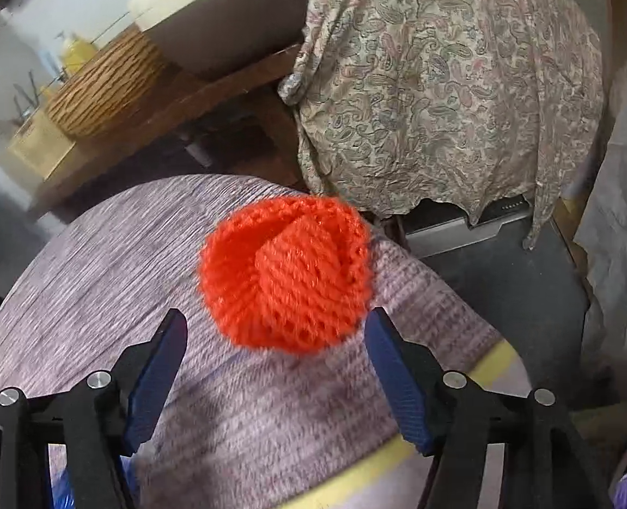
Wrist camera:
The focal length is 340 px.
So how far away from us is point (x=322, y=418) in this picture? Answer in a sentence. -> In this image, the depth of point (x=322, y=418) is roughly 0.145 m.
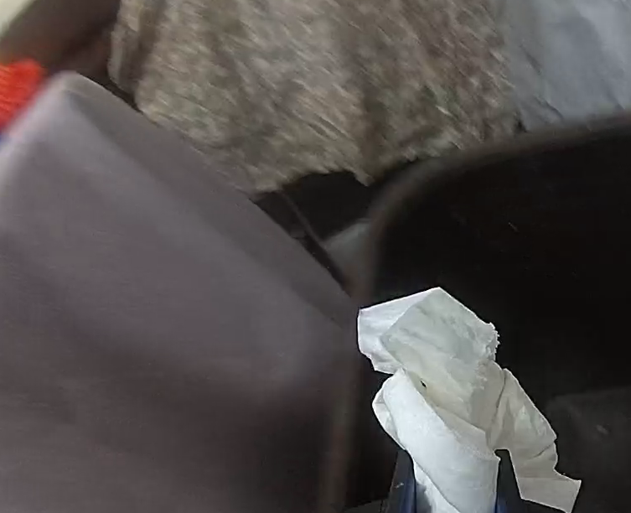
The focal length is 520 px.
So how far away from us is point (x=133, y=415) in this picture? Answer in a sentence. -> In this image, the depth of point (x=133, y=415) is roughly 0.186 m.
